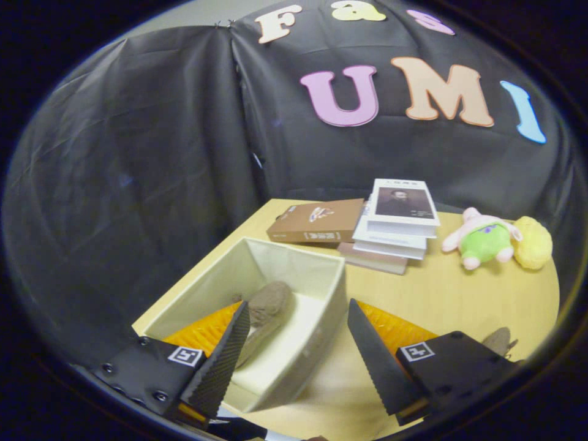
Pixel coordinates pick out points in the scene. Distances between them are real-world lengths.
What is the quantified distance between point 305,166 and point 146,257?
0.828 m

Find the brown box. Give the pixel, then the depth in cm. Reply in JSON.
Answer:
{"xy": [315, 222], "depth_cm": 54.2}

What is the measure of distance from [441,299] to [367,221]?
0.862ft

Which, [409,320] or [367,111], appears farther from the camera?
[367,111]

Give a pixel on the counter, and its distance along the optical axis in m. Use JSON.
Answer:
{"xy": [455, 300], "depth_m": 0.284}

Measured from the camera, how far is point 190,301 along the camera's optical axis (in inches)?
10.10

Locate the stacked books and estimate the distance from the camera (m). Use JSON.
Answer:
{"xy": [397, 228], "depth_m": 0.403}

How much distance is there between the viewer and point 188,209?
0.731 meters

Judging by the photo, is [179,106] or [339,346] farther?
[179,106]

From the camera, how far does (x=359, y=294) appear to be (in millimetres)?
380

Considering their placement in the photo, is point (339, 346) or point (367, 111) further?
point (367, 111)

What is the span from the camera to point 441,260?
38.8cm

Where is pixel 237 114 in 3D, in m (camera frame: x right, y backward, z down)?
(-0.265, -0.786, -0.563)

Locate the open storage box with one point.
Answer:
(296, 355)

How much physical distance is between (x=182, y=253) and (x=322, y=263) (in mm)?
676

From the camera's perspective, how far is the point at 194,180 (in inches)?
28.69

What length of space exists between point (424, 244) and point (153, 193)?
843 mm

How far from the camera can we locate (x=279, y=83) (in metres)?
0.718

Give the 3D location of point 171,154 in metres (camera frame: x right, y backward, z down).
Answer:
(-0.466, -0.622, -0.290)

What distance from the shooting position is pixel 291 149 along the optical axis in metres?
0.909

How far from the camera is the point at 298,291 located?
0.384 m
